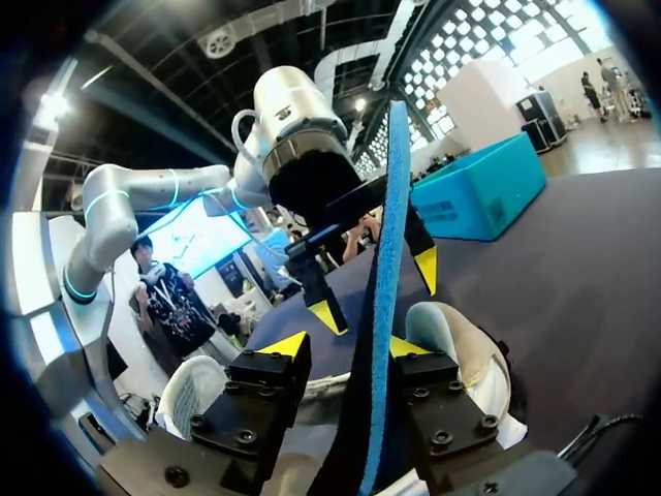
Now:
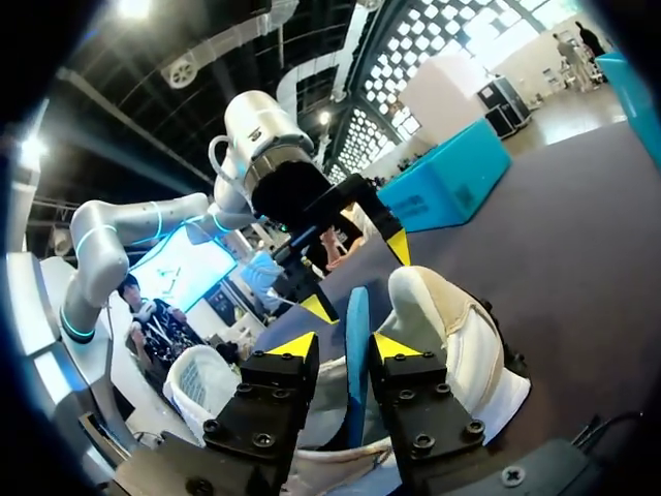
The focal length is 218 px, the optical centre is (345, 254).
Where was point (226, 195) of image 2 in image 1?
[246, 174]
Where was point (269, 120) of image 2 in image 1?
[301, 99]
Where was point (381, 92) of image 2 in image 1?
[420, 87]
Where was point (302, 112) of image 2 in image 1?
[338, 95]
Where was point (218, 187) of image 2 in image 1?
[239, 164]
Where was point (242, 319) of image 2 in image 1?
[249, 293]
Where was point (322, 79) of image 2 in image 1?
[362, 65]
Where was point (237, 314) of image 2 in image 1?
[245, 287]
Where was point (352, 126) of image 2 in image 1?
[387, 117]
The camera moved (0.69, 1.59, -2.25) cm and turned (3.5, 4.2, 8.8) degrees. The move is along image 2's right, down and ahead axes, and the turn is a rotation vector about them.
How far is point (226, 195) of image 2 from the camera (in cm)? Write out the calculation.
Same point in image 1: (246, 174)
Lens distortion: too large to triangulate
Depth ≈ 31.9 cm
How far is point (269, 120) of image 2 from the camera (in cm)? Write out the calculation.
Same point in image 1: (301, 99)
Lens distortion: too large to triangulate
Depth ≈ 23.1 cm
